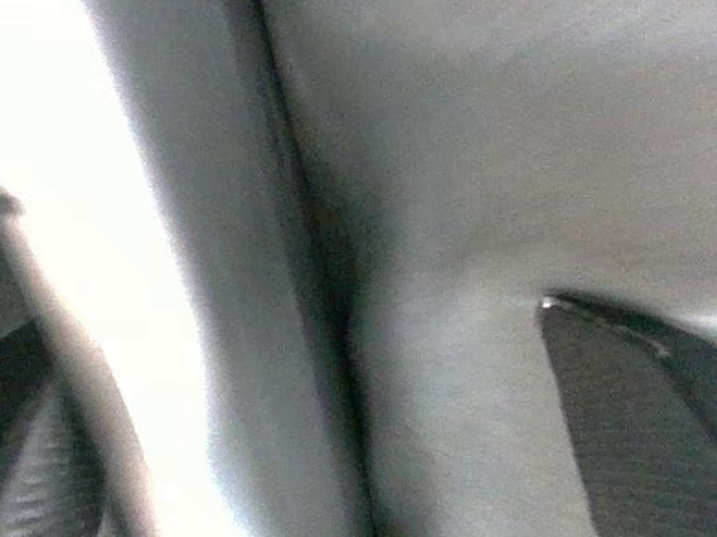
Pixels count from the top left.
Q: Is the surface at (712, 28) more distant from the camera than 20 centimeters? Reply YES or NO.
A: NO
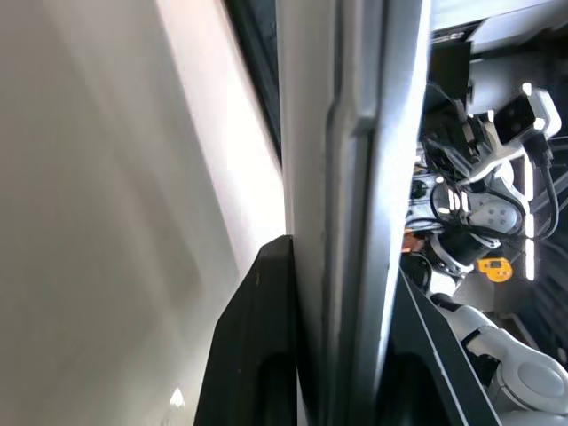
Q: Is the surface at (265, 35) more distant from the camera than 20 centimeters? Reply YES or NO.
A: YES
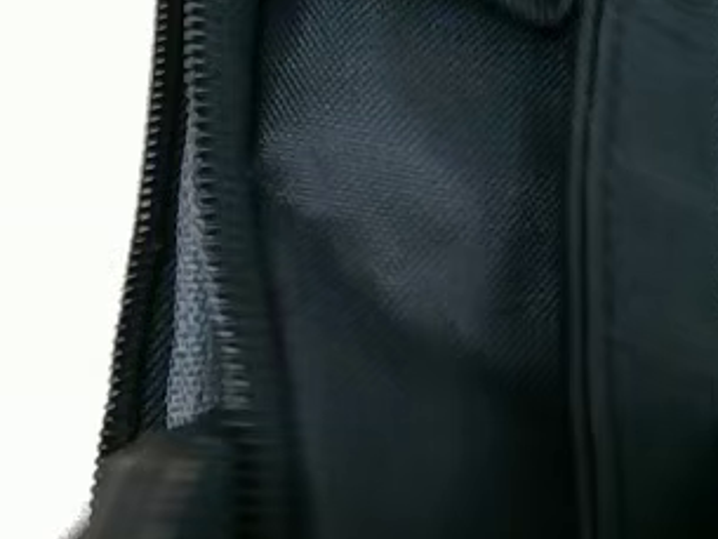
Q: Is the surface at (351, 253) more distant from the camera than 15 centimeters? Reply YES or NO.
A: NO
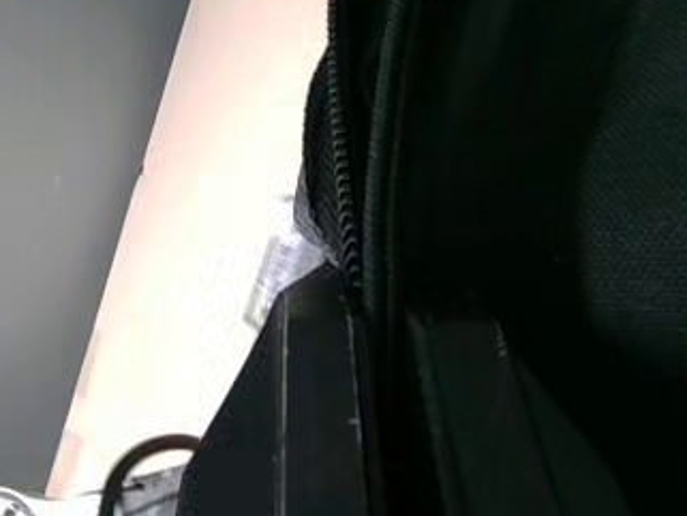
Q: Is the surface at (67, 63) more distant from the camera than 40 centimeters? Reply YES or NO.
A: YES
